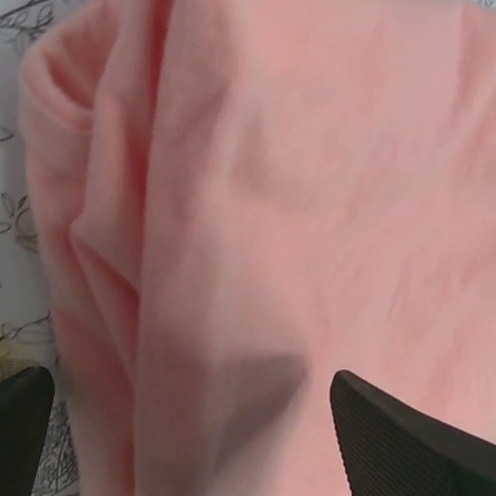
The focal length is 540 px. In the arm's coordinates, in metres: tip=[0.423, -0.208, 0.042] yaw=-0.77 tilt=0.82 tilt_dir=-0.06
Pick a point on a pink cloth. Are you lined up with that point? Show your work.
Pink cloth: at (298, 182)
Where the gripper would land if lowered vertically: (186, 379)
Offset right in the picture ≈ 0.014 m
Offset up in the picture ≈ 0.055 m
Picture right, in the arm's axes = (cos(yaw), sin(yaw)) = (cos(-0.77), sin(-0.77)) = (0.718, -0.696)
Picture up, in the arm's axes = (-sin(yaw), cos(yaw)) = (0.696, 0.718)
Move = offset right · picture right + offset up · picture up = 0.014 · (0.718, -0.696) + 0.055 · (0.696, 0.718) = (0.048, 0.030) m
Target = tip + move = (0.423, -0.208) + (0.048, 0.030) = (0.471, -0.178) m
Length of the move = √(0.048² + 0.030²) = 0.057 m
Lined up (within 0.02 m)? 0.057 ≥ 0.02, so no
